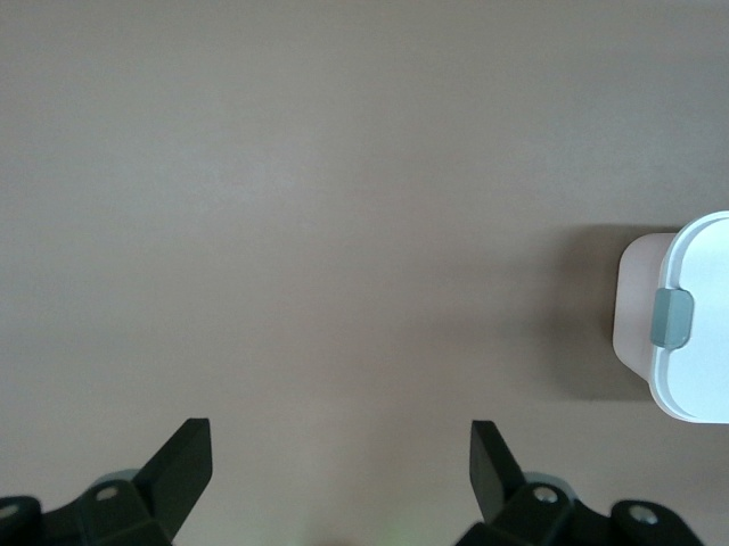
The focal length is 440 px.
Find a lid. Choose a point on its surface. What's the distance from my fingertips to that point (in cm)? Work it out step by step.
Where the fingertips would meet: pixel (340, 444), depth ~ 16.4 cm
Lid: pixel (689, 334), depth ~ 48.0 cm
Ahead = object depth - fingertip depth = 48.0 - 16.4 = 31.6 cm
Right of the fingertips ~ 36.3 cm
Down from the fingertips ~ 0.0 cm
Straight-line distance = sqrt(ahead**2 + right**2 + down**2) = sqrt(31.6**2 + 36.3**2 + 0.0**2) = 48.1 cm
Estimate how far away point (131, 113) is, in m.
0.600
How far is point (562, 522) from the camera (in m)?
0.095
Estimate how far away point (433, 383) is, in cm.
65.7
